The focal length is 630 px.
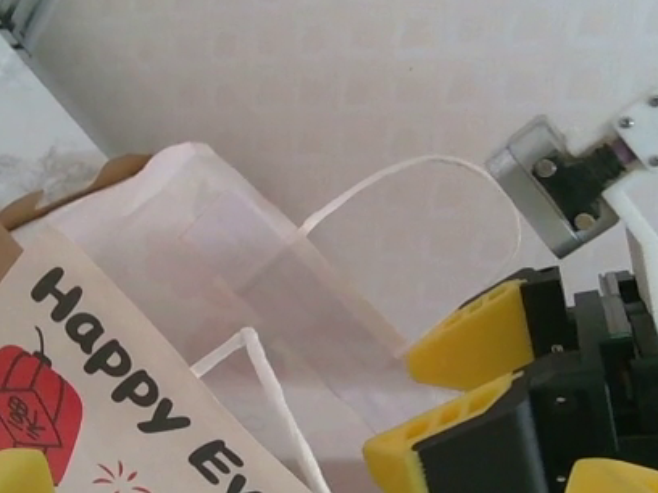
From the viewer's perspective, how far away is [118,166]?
1.954 ft

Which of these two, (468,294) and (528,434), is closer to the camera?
(528,434)

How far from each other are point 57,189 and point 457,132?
37.7 cm

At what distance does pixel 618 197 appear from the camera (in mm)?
191

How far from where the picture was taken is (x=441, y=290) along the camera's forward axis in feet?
2.133

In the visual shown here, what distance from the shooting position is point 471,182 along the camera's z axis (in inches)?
23.97

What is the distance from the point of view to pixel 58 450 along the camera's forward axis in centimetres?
22.2

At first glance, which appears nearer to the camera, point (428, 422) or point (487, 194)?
point (428, 422)

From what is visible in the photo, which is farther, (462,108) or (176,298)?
(462,108)

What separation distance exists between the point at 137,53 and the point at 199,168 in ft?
1.552

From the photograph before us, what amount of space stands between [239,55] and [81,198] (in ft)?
0.735

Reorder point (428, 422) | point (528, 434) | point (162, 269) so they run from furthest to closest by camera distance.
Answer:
1. point (162, 269)
2. point (428, 422)
3. point (528, 434)

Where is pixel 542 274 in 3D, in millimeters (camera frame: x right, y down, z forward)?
(92, 12, 274)

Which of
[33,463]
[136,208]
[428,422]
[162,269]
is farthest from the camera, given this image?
[162,269]

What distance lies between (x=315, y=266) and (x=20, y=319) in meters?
0.135

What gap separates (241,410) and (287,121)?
42.9 cm

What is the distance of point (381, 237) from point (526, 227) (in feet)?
0.469

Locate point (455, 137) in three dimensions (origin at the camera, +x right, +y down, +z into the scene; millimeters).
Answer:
(118, -101, 603)

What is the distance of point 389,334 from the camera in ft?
1.002

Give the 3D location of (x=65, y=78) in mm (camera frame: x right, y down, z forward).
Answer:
(-312, -199, 748)

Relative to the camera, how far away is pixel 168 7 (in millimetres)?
675

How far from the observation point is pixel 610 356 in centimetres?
18.4

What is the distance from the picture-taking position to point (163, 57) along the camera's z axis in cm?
69.3
